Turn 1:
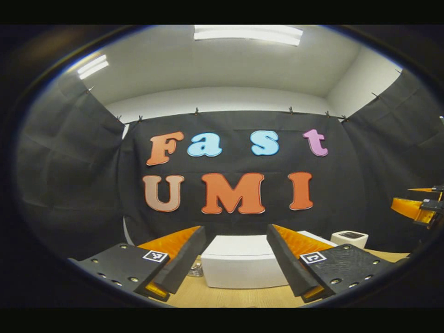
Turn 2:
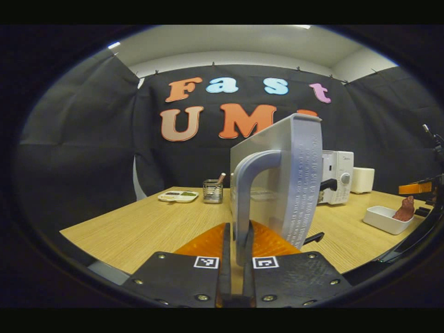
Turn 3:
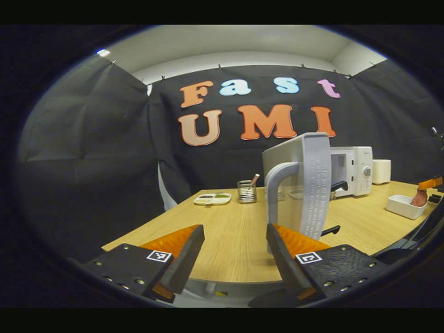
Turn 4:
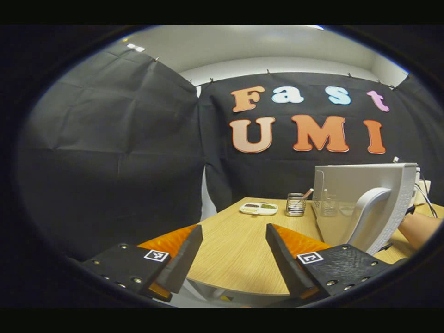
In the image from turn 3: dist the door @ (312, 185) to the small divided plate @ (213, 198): 23 inches
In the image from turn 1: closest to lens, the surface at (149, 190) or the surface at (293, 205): the surface at (293, 205)
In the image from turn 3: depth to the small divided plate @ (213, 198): 26 inches
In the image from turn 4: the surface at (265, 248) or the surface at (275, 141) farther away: the surface at (275, 141)
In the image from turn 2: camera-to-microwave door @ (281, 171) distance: 5 inches
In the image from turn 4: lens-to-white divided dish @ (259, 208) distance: 27 inches
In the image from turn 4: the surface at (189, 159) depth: 43 inches
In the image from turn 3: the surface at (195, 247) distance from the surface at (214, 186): 37 inches
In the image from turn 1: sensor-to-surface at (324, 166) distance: 28 inches
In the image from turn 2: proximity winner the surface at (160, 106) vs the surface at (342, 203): the surface at (342, 203)
